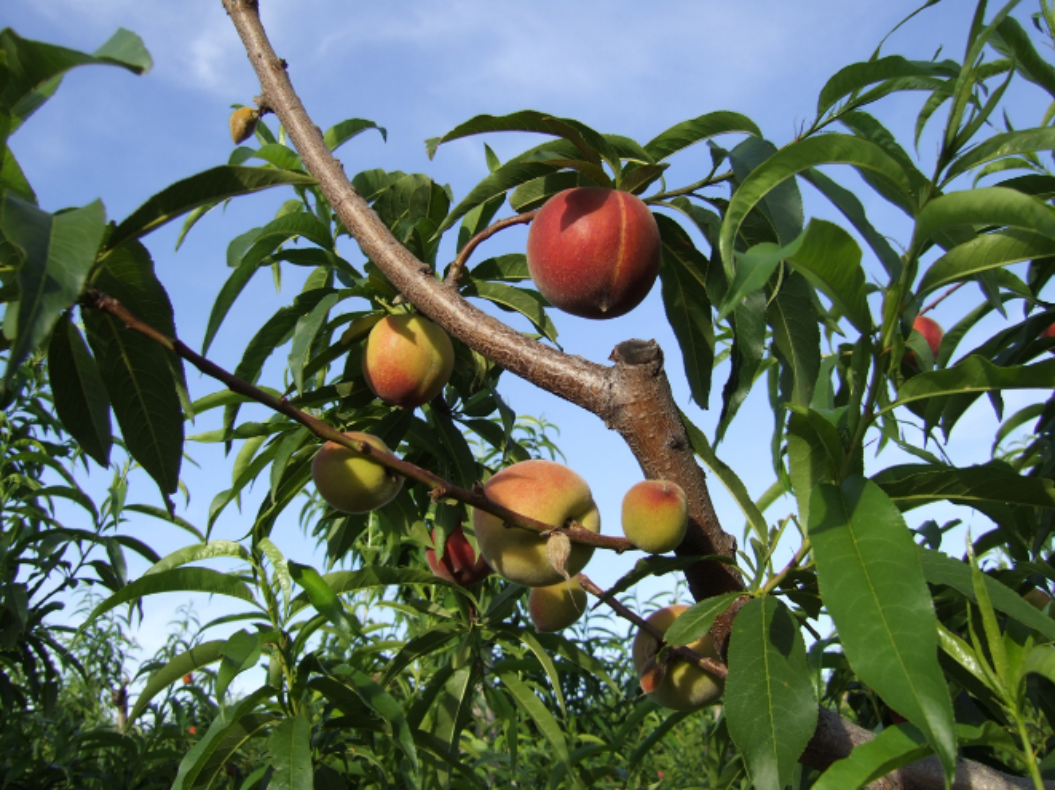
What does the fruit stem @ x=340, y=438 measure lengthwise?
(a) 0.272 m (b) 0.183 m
(a) 0.272 m
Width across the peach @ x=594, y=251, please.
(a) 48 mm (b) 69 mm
(b) 69 mm
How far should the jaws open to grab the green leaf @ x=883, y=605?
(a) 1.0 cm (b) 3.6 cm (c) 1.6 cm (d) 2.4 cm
(b) 3.6 cm
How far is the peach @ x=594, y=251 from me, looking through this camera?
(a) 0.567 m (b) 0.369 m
(a) 0.567 m
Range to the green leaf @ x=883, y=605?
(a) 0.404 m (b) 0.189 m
(a) 0.404 m
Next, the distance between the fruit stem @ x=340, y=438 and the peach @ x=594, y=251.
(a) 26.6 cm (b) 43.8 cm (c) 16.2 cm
(c) 16.2 cm
